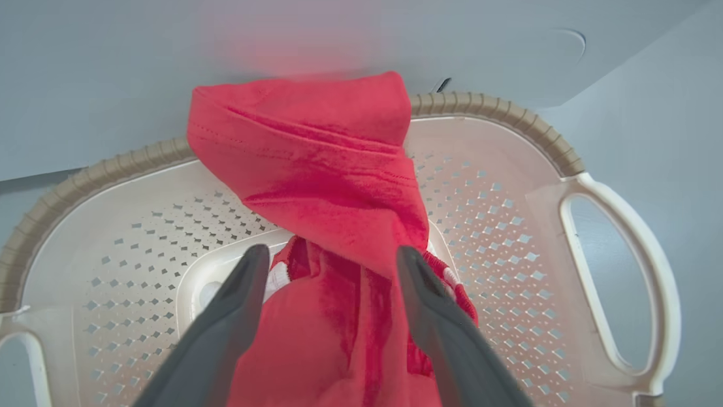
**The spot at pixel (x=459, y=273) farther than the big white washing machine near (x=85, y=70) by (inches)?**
3.1 in

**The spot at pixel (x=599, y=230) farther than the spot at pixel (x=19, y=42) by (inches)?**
8.4 in

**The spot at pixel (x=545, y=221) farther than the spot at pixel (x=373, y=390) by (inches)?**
1.0 in

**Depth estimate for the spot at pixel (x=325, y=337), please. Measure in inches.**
6.0 in

